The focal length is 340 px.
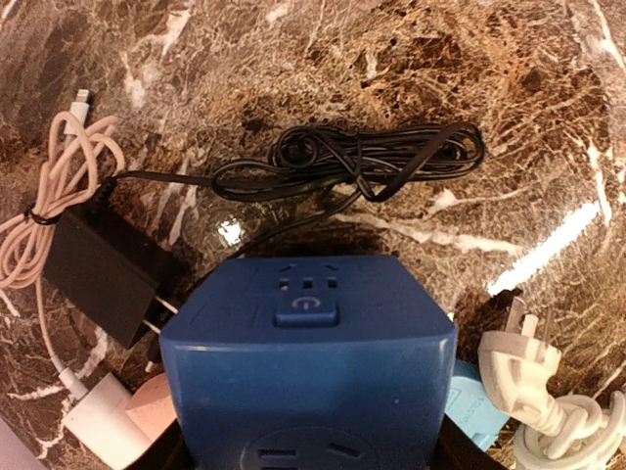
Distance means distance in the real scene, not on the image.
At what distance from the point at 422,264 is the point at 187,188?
0.306 ft

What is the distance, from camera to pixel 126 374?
5.59 inches

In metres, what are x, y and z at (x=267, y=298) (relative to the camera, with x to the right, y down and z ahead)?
(-0.009, 0.014, 0.077)

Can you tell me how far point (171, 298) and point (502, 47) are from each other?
6.30 inches

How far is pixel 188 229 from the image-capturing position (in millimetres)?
124

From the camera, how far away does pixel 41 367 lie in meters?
0.15

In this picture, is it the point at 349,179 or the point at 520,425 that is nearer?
the point at 349,179

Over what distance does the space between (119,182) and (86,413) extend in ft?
0.36

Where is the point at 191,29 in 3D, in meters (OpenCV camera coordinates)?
(-0.044, -0.080, 0.108)

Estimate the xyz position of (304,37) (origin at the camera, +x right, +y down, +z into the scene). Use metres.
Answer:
(0.000, -0.072, 0.107)

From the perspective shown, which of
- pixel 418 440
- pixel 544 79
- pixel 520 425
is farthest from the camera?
pixel 520 425

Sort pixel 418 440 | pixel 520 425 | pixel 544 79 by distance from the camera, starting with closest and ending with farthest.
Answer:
pixel 418 440 → pixel 544 79 → pixel 520 425

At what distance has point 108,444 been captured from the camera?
4.82 inches

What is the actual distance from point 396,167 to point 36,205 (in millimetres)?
139

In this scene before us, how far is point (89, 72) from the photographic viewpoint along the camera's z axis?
0.11 m

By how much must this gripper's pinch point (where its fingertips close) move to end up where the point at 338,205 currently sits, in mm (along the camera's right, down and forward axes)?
(9, -65, 25)

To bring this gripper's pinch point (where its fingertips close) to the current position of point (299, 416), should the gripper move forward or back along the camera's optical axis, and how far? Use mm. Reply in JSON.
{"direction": "back", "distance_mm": 34}

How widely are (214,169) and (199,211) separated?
1.7 cm

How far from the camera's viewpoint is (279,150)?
0.11 metres

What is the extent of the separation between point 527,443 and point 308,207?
6.00 inches

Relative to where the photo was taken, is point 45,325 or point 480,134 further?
point 45,325

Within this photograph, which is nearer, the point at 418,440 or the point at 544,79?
the point at 418,440

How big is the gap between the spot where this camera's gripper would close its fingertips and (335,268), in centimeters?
4.5

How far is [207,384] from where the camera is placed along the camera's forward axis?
58 mm

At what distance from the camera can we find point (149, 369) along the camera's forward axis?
0.14m

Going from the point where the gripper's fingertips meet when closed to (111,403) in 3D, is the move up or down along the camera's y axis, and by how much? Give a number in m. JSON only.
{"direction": "down", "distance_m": 0.022}

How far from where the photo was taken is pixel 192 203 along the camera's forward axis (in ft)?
0.40
